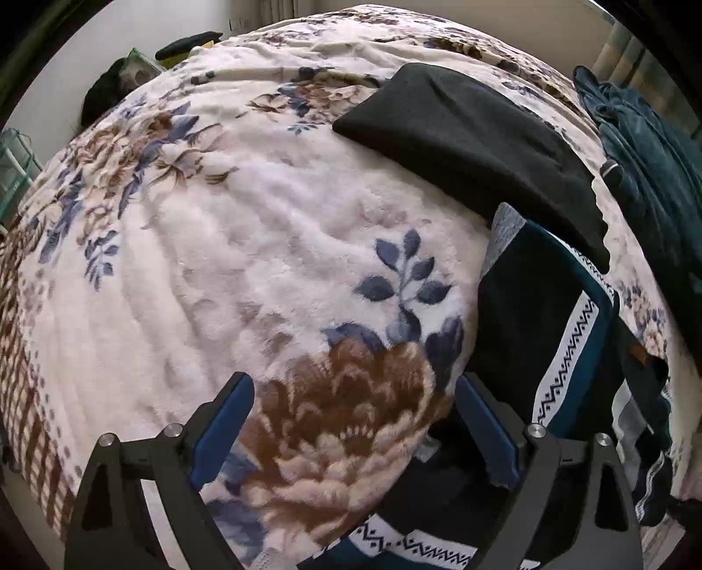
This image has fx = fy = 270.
What's the camera depth reading for the spot at pixel [215, 97]? A rough figure will do. Tell me briefly.
Looks like 24cm.
The spot at pixel [302, 436] vs the spot at pixel [430, 347], which is nearer the lens? Answer in a sentence.
That would be the spot at pixel [302, 436].
Distance, the spot at pixel [215, 97] to the spot at pixel [430, 347]? A rough figure will do. Tell me briefly.
About 37cm apart.
In this image, which is closer: the spot at pixel [534, 265] or the spot at pixel [387, 457]? Answer in a sentence.
It looks like the spot at pixel [387, 457] is nearer.
Estimate how far from the lens the spot at pixel [367, 393] is. A rough figure will do. Answer in a sentence.
The spot at pixel [367, 393] sits about 15cm away.
Please tell me the depth of the spot at pixel [182, 267] as seen from the camera. A rough figure will do. Tell me briefly.
16cm, roughly.
